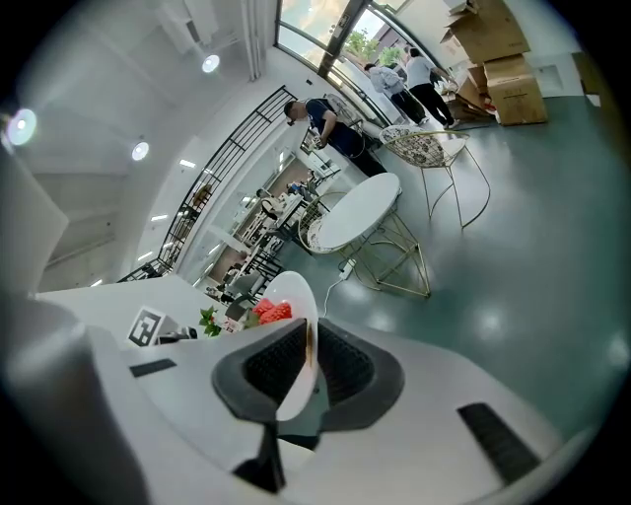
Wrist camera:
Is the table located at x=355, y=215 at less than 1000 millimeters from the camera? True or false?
True

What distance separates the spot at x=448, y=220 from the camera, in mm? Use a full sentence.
The range from the camera to the spot at x=448, y=220 is 892 millimeters.

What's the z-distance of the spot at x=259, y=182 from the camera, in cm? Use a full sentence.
The z-distance from the camera to the spot at x=259, y=182 is 461.1 centimeters.

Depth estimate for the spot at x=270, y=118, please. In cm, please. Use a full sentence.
The estimated depth of the spot at x=270, y=118 from the camera is 374.5 centimeters.

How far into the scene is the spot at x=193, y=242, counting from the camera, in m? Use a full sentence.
The range from the camera to the spot at x=193, y=242 is 4.220 meters.

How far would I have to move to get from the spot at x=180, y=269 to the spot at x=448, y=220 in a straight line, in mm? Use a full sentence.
Going straight from the spot at x=180, y=269 to the spot at x=448, y=220 covers 6812 millimeters.

